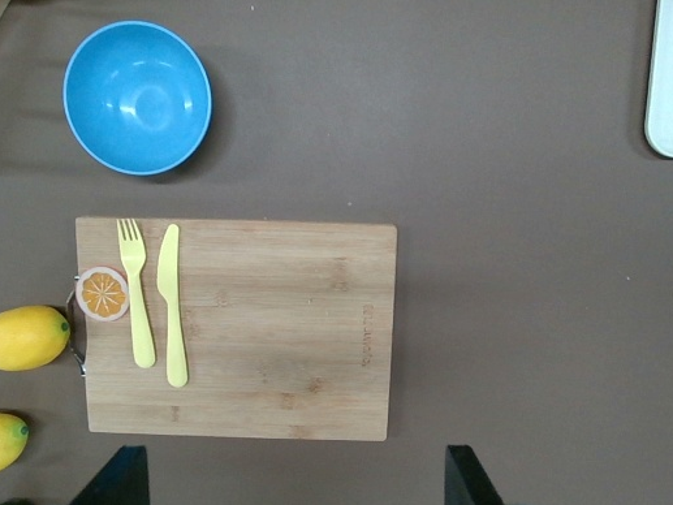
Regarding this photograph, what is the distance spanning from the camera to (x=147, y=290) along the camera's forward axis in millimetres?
525

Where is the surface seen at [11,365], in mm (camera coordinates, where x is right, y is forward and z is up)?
(-331, 502, -115)

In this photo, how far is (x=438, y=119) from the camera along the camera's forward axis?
51.7 centimetres

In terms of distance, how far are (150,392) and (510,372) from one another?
0.399 meters

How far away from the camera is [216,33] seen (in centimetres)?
50.4

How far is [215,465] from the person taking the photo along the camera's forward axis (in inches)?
22.49

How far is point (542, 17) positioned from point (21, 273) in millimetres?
603

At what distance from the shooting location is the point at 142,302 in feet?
1.722

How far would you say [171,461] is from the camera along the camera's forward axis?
1.871ft

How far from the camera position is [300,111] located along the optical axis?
0.515m

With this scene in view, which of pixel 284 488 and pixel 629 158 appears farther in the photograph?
pixel 284 488

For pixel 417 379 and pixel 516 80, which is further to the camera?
pixel 417 379

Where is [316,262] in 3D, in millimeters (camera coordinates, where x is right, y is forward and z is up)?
(-20, 526, -10)

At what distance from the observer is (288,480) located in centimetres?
57.5

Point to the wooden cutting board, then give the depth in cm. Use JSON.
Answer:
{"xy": [287, 326], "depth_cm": 53.6}

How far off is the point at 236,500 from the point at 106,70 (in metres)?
0.485
